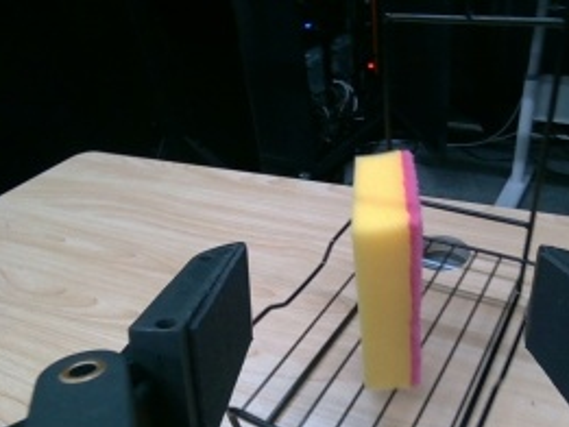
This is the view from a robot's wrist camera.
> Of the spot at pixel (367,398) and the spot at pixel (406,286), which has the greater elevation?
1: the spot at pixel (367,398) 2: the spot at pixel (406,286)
2
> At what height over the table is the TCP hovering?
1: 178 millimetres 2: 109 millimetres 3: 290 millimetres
1
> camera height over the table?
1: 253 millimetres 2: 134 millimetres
1
